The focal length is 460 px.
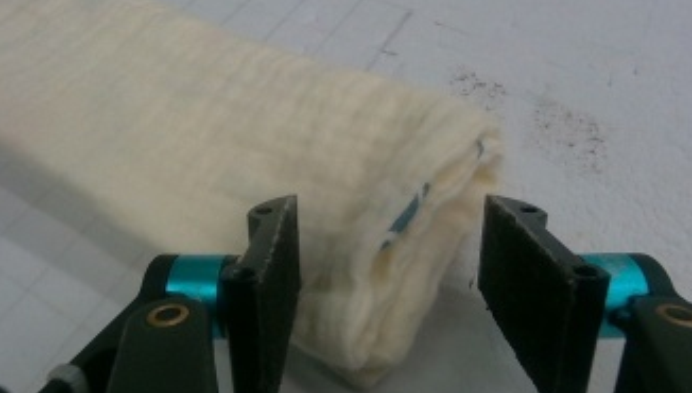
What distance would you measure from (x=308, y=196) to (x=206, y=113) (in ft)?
0.12

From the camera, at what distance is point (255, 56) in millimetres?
126

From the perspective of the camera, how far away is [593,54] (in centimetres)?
14.9

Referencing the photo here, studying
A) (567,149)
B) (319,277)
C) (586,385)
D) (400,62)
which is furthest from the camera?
(400,62)

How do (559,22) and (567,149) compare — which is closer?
(567,149)

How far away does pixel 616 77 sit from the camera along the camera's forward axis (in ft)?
0.47

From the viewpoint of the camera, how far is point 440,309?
0.10m

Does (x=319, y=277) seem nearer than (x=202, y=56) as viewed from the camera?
Yes

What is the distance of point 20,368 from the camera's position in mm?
103

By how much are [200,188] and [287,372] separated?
4.5 cm

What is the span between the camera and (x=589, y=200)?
11.9 centimetres

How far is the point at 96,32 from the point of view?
14.5 centimetres

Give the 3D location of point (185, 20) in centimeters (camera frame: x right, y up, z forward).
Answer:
(-5.0, 5.5, 14.7)

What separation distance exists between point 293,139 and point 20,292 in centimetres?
8.0

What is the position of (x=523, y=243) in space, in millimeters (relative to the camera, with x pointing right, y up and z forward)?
(30, -8, 78)

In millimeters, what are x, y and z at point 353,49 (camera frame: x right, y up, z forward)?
(2, 49, 157)

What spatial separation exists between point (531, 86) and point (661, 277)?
86mm

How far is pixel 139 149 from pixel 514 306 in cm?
8.8

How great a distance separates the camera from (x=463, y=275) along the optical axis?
0.10 meters

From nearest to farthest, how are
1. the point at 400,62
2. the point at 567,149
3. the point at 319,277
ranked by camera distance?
1. the point at 319,277
2. the point at 567,149
3. the point at 400,62

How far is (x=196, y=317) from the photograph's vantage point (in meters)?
0.06

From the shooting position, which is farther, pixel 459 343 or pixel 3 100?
pixel 3 100

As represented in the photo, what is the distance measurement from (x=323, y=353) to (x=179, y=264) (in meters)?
0.03
